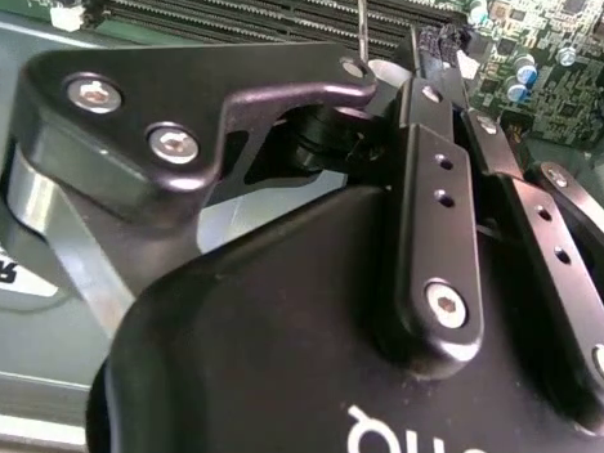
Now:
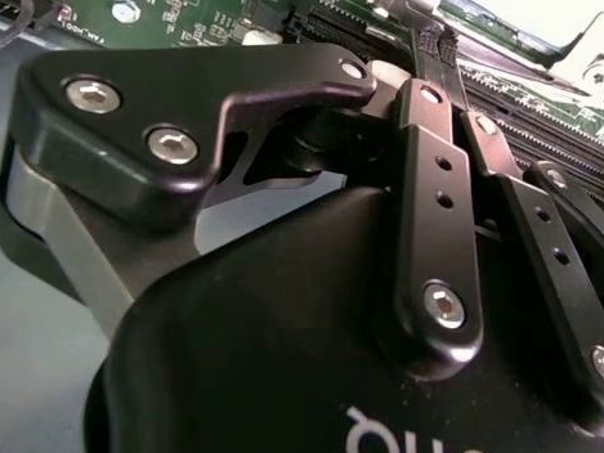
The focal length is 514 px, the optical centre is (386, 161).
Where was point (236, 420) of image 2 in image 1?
on the gripper
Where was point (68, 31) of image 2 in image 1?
out of view
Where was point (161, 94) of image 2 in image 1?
on the gripper
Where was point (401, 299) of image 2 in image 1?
on the gripper
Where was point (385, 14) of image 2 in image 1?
out of view
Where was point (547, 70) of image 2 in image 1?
out of view
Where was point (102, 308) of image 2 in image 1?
on the gripper
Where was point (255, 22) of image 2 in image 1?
out of view
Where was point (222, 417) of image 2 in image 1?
on the gripper
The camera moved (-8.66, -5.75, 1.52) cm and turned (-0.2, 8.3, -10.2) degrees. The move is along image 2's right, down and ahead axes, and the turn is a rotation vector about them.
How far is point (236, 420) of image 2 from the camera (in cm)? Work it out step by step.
In image 1: it moves with the camera, so can't triangulate
Depth by eye ~ 5.2 cm
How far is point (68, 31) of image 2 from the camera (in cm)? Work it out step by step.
In image 1: out of view, so can't triangulate
Depth by eye ~ 15.7 cm
